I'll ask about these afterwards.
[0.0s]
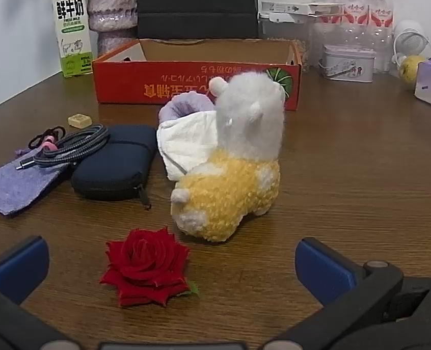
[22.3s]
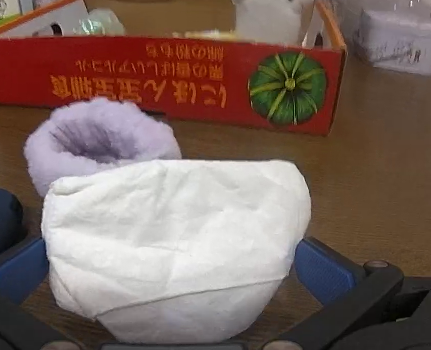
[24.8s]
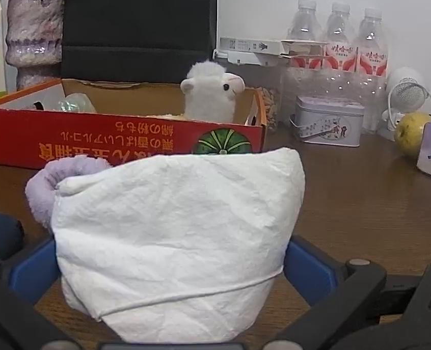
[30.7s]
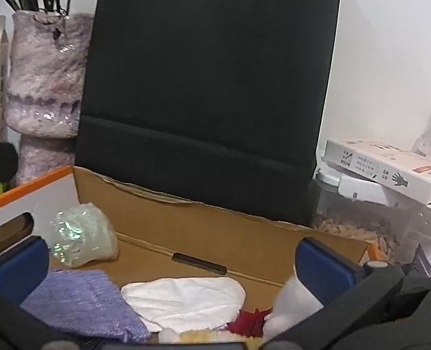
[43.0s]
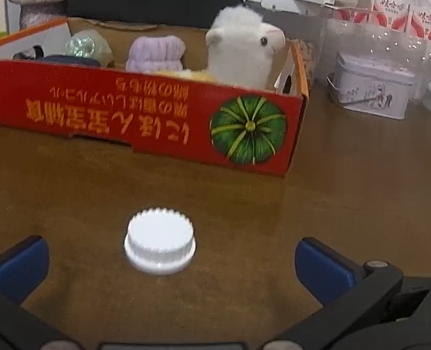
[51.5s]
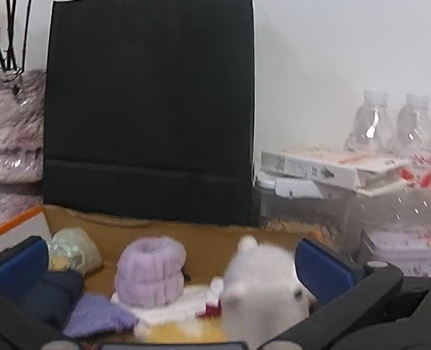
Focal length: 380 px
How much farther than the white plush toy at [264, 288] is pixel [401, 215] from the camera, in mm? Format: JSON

{"result_mm": 233}

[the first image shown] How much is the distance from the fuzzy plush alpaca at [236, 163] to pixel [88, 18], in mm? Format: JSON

{"result_mm": 631}

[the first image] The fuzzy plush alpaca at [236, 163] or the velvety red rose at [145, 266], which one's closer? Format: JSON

{"result": "velvety red rose"}

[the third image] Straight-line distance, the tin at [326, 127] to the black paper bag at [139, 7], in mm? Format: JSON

{"result_mm": 339}

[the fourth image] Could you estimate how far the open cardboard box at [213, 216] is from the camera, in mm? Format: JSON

{"result_mm": 366}

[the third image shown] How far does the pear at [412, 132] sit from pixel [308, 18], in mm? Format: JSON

{"result_mm": 263}

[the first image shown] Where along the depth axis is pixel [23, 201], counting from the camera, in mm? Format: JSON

{"result_mm": 331}

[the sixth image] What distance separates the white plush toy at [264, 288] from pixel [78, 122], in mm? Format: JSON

{"result_mm": 305}

